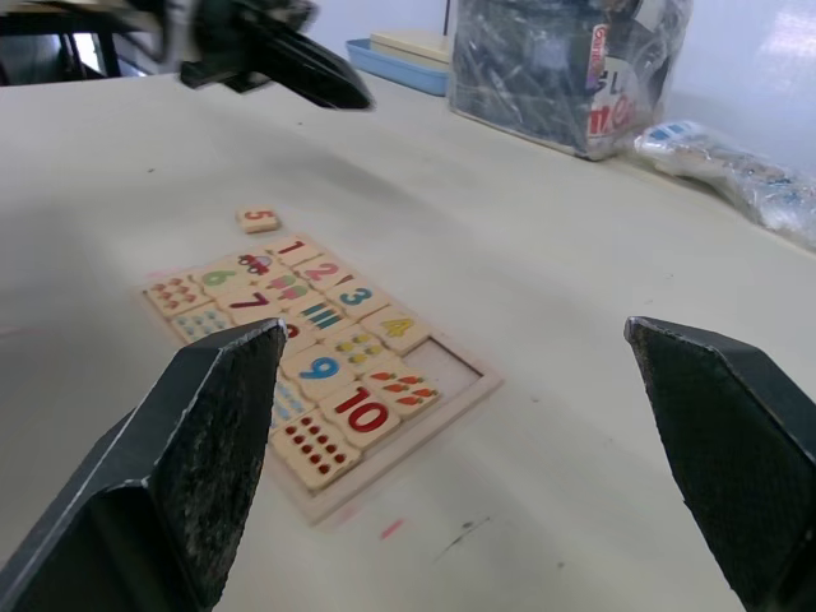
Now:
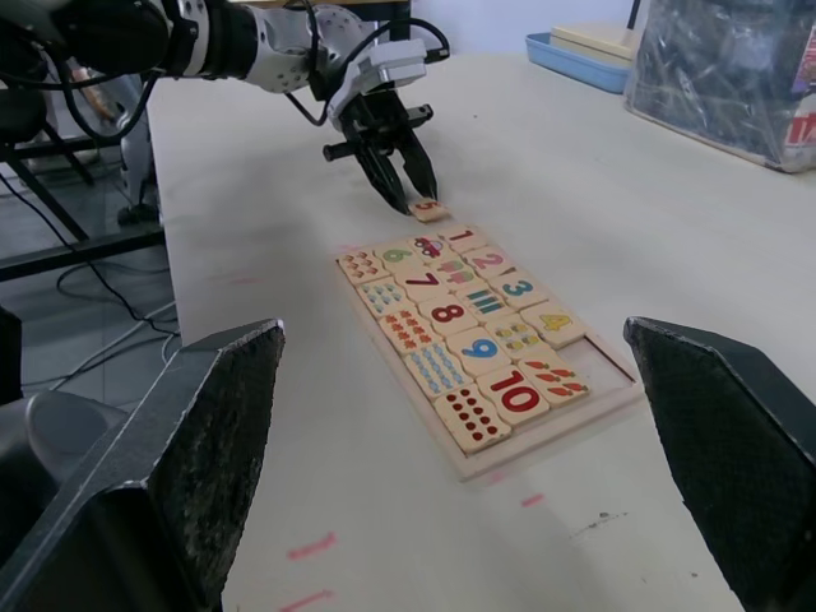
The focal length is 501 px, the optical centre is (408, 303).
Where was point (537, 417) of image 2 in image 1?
[388, 434]
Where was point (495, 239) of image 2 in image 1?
[328, 247]
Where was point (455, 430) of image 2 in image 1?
[298, 467]
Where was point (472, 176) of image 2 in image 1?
[301, 184]
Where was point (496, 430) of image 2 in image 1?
[344, 457]
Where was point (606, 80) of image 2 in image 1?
[428, 84]
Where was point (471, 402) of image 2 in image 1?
[313, 431]
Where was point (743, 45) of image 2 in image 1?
[542, 46]
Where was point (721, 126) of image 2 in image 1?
[534, 122]
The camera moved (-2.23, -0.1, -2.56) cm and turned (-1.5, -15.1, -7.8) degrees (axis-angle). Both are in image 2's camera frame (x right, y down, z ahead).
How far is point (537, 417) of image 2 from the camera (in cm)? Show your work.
In image 1: (388, 434)
Lens distortion: small
Without the rotation = (388, 434) rotated by (1.5, 15.1, 7.8) degrees = (504, 428)
Disparity in x = 504 - 537 = -33 px
Pixels from centre = 504 - 408 = 96 px
Depth = (focal length * move right - pixels from centre * move ahead) / disparity = (501 * (-2.23) - 96 * (-2.56)) / (-33) = (-1117.23 - (-245.76)) / (-33) = -871.47 / (-33) = 26.4 cm
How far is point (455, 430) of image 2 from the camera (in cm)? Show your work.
In image 1: (298, 467)
Lens distortion: small
Without the rotation = (298, 467) rotated by (1.5, 15.1, 7.8) degrees = (412, 441)
Disparity in x = 412 - 455 = -43 px
Pixels from centre = 412 - 408 = 4 px
Depth = (focal length * move right - pixels from centre * move ahead) / disparity = (501 * (-2.23) - 4 * (-2.56)) / (-43) = (-1117.23 - (-10.24)) / (-43) = -1106.99 / (-43) = 25.7 cm
